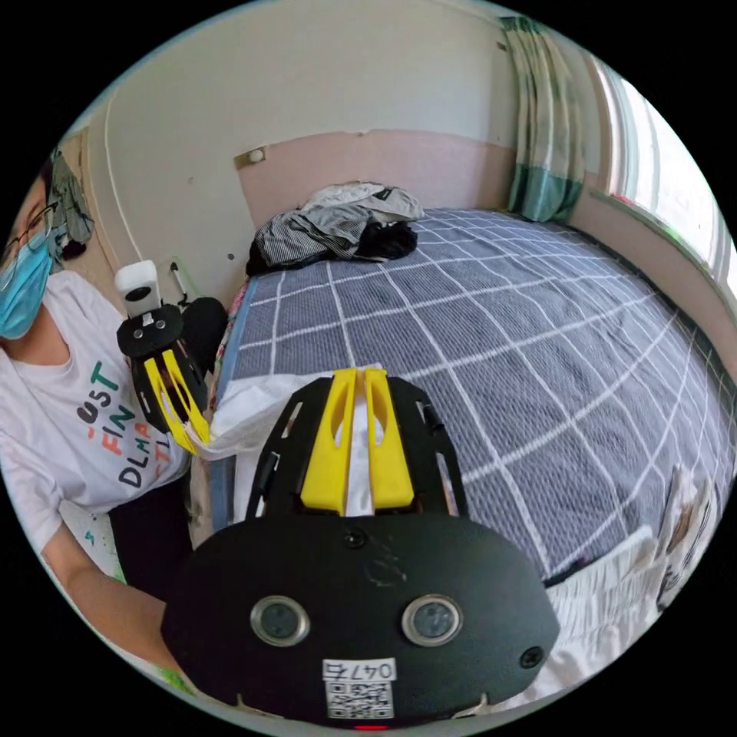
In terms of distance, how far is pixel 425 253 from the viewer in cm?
57.0

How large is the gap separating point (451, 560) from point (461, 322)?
40.6 centimetres

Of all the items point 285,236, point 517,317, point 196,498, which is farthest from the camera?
point 285,236

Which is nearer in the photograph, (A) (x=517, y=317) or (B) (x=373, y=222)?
(A) (x=517, y=317)

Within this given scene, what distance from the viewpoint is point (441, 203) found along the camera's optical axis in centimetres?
103.1

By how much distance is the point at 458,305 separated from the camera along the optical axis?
0.41m

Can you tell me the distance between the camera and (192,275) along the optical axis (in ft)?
3.26

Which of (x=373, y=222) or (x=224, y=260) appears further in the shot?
(x=224, y=260)

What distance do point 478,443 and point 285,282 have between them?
584mm

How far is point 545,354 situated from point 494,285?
0.729ft

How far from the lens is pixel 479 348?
339 mm

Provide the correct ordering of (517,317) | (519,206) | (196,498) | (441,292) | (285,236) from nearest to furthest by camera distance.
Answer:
(196,498) < (517,317) < (441,292) < (285,236) < (519,206)

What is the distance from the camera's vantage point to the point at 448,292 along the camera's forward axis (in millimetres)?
444

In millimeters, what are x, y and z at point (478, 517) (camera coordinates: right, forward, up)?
(119, 188, -159)

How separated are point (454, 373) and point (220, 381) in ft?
1.34

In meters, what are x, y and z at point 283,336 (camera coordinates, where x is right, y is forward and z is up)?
(-0.173, 0.404, 0.073)

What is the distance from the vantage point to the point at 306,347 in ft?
1.26

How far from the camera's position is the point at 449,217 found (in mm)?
872

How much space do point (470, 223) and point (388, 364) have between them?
3.128ft

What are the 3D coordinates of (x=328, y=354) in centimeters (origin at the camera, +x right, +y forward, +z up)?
(-7.4, 36.7, 3.3)

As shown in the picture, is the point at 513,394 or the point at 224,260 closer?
the point at 513,394

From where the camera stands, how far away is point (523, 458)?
221 millimetres

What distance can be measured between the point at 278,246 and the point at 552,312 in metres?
0.74
